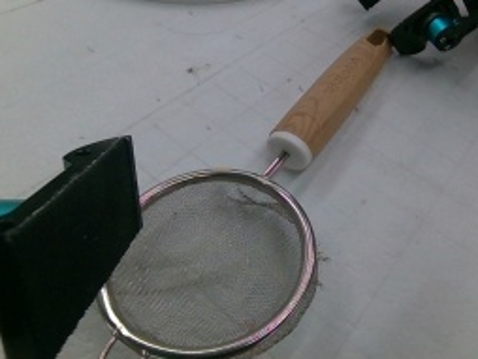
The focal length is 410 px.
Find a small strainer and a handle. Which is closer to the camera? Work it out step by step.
Small strainer: at (206, 296), depth ≈ 13.8 cm
Handle: at (317, 115), depth ≈ 17.7 cm
Depths: 13.8 < 17.7
Answer: small strainer
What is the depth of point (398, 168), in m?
0.188
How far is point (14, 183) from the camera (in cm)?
16.0
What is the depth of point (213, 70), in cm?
22.3
